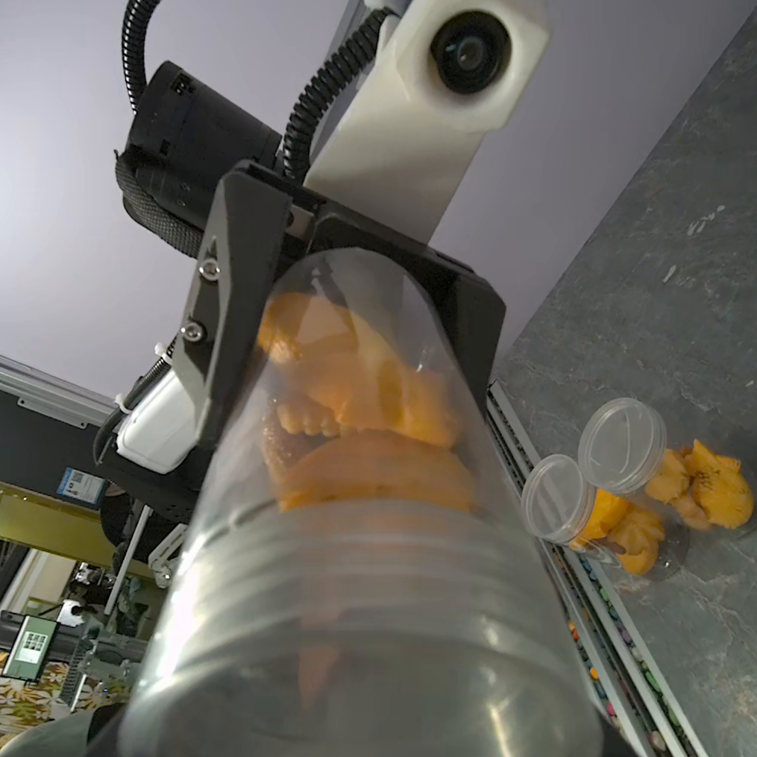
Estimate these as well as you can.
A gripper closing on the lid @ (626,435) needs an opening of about 5.7 cm.
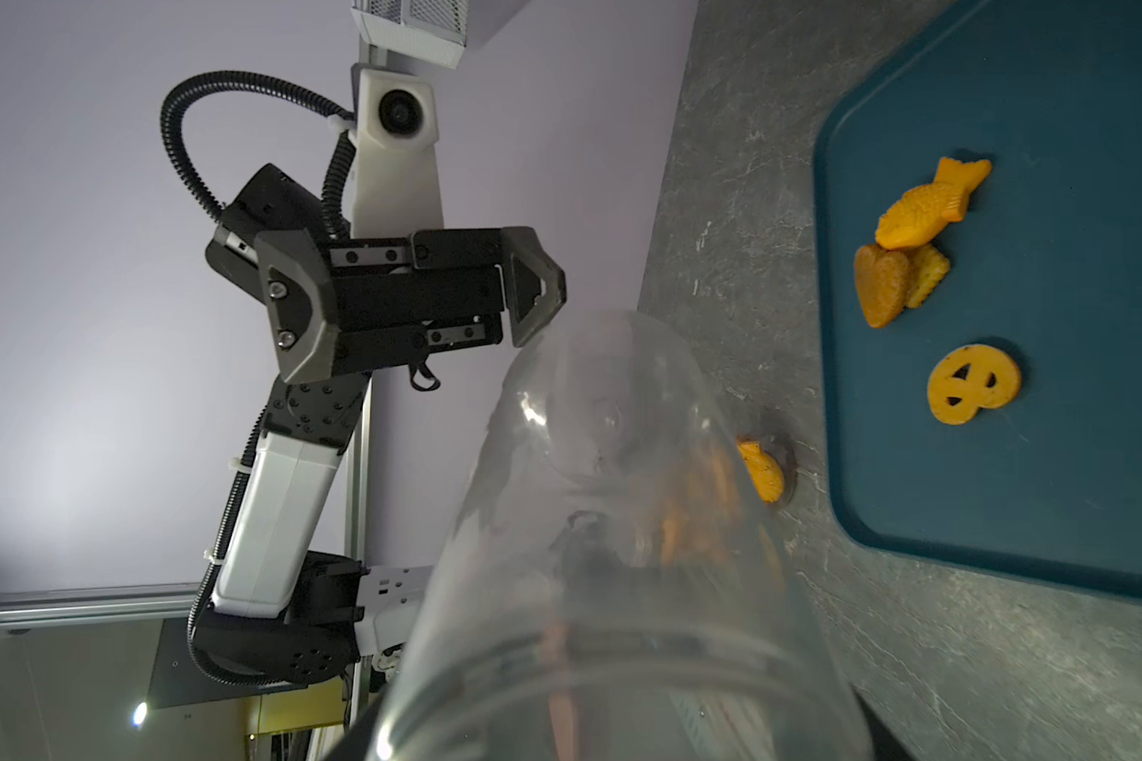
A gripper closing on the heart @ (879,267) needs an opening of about 3.6 cm.
